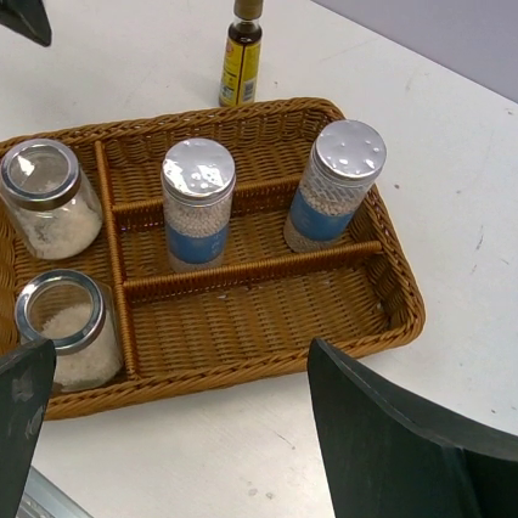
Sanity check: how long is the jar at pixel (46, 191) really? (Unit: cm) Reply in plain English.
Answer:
Measured along its longest side, the jar at pixel (46, 191) is about 11.4 cm.
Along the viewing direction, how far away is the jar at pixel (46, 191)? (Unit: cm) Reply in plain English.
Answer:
The jar at pixel (46, 191) is at a depth of 41.1 cm.
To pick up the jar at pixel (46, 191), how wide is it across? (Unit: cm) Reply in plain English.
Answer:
The estimated width of the jar at pixel (46, 191) is 7.9 cm.
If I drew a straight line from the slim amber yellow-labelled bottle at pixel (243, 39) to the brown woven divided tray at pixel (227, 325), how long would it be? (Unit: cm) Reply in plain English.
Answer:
distance from the slim amber yellow-labelled bottle at pixel (243, 39) to the brown woven divided tray at pixel (227, 325) is roughly 30.2 cm
